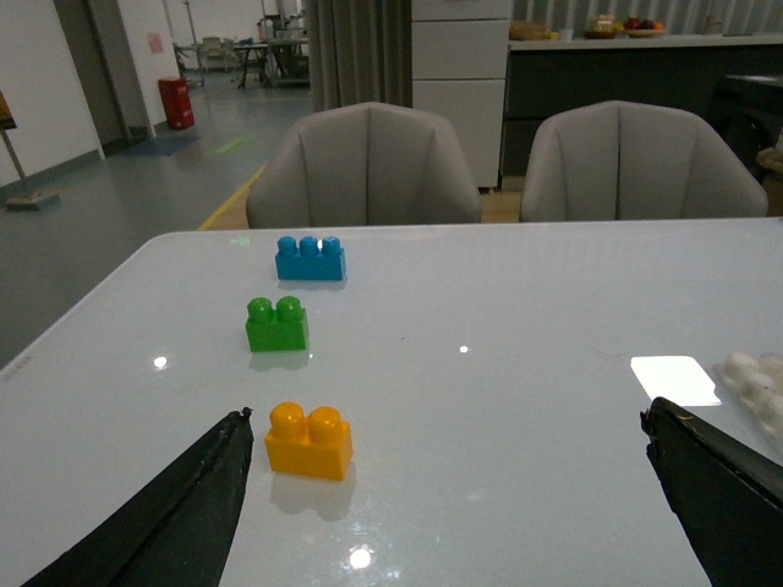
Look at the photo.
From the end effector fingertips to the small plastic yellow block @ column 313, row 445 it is 30.4 cm.
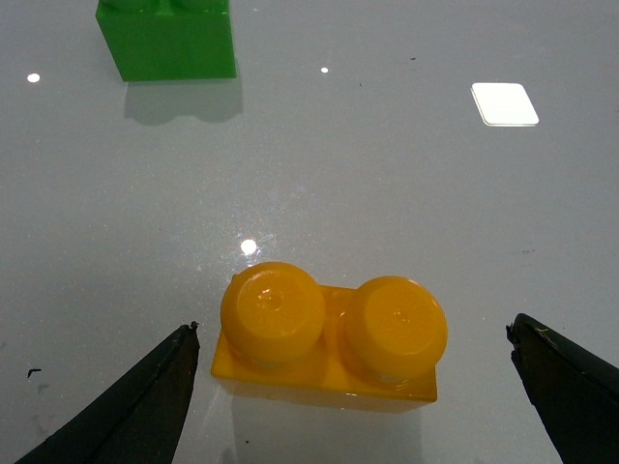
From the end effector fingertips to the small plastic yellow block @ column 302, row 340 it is 1.4 cm.
